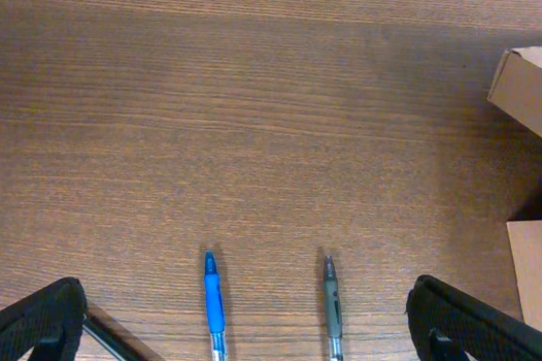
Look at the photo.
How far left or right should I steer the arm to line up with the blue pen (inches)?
left by 1.1 inches

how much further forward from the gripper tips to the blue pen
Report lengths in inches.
about 4.4 inches

